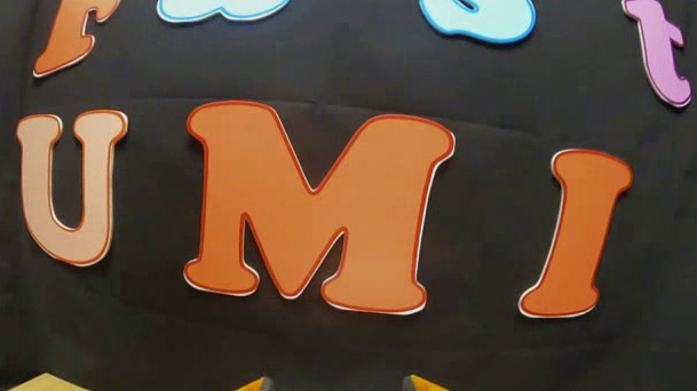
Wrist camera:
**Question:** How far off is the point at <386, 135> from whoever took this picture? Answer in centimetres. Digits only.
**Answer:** 44.3

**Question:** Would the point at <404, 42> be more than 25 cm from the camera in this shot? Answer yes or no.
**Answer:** yes

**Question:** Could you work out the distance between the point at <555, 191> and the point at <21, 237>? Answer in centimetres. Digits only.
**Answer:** 90.5

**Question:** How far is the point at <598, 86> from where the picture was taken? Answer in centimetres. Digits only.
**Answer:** 44.2

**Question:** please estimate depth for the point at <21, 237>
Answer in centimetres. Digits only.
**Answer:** 48.2

